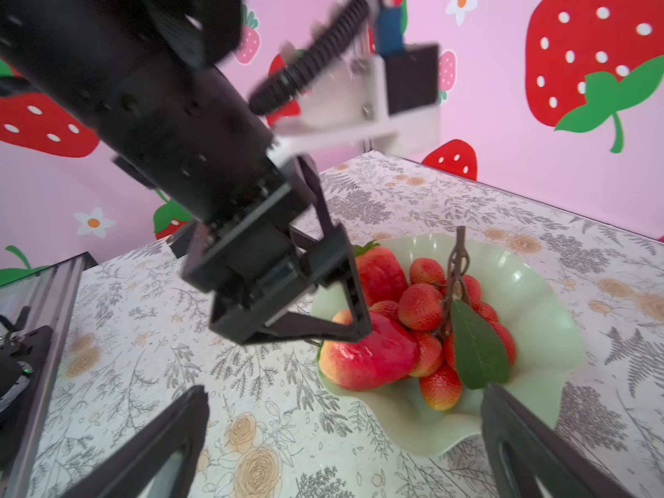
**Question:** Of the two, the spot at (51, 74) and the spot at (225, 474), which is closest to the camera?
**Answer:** The spot at (51, 74).

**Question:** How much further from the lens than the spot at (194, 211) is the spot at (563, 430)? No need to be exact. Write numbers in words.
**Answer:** Ten centimetres.

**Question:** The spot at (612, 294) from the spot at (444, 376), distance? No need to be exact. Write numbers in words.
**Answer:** Twenty-four centimetres.

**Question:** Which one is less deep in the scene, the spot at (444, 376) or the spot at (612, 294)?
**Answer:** The spot at (444, 376).

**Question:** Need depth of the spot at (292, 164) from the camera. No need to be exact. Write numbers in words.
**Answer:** Eleven centimetres.

